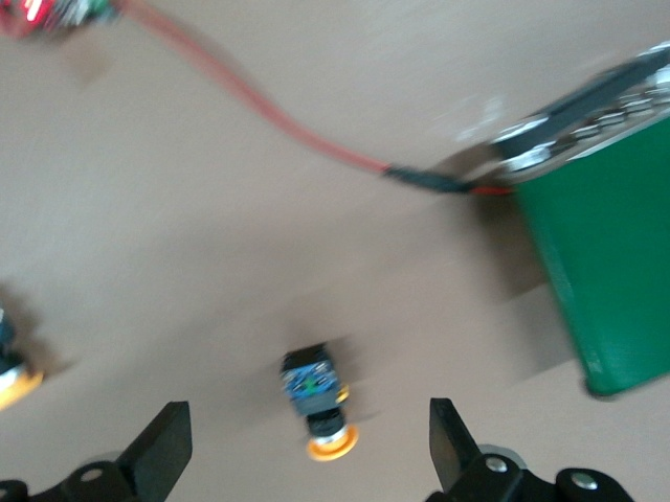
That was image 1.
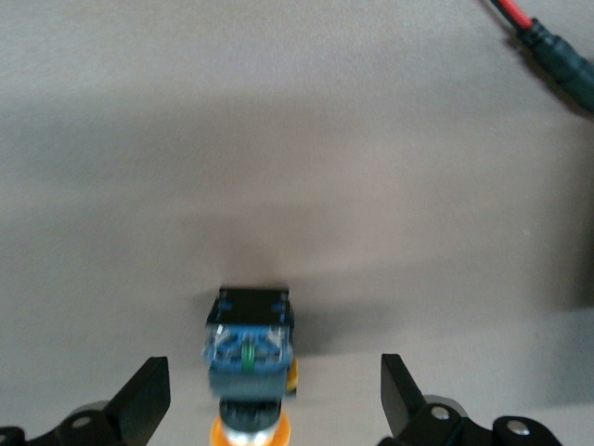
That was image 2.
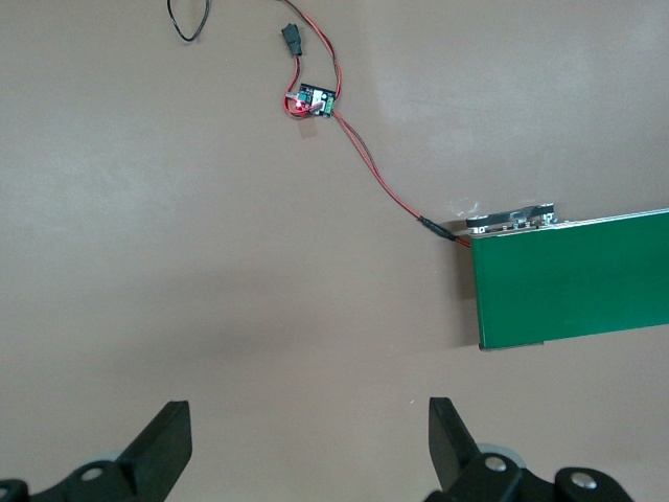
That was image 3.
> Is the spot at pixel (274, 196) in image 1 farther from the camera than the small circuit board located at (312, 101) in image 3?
no
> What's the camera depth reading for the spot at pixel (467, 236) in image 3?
about 22.7 inches
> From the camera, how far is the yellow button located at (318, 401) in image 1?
about 11.3 inches
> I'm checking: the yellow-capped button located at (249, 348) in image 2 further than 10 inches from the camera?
no
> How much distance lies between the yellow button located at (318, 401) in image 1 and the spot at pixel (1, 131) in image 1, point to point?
about 10.7 inches
